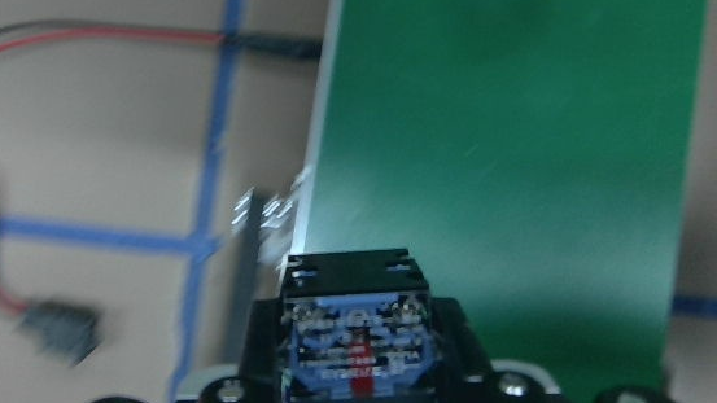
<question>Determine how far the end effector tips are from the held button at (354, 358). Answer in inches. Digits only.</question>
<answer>0.9</answer>
